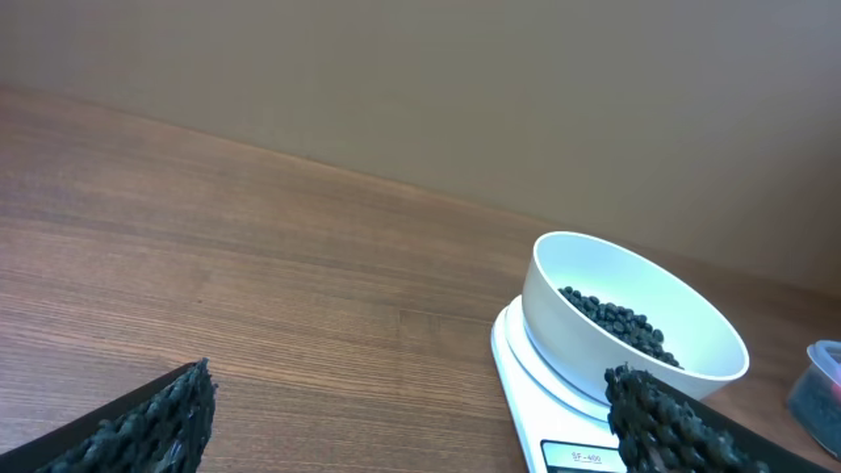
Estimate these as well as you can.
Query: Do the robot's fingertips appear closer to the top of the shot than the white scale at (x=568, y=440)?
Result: yes
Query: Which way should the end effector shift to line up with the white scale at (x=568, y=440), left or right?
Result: right
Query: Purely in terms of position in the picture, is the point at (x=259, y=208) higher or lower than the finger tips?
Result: higher
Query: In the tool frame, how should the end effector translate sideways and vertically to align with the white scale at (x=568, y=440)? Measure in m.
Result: right by 0.099 m, down by 0.177 m
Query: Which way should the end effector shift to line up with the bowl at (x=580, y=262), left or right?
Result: right
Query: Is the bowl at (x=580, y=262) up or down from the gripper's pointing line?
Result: down
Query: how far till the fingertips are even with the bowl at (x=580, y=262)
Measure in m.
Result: ~0.277 m
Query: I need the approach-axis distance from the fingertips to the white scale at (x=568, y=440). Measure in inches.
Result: ~5.0 in
